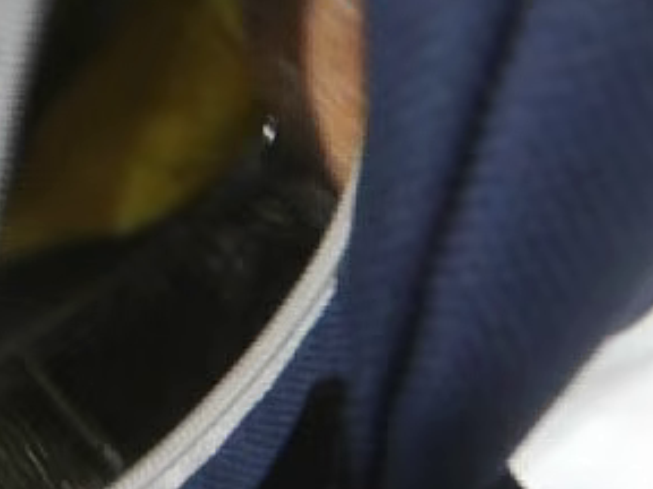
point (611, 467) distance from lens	29.4 cm
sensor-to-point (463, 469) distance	9.3 cm
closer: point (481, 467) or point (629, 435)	point (481, 467)
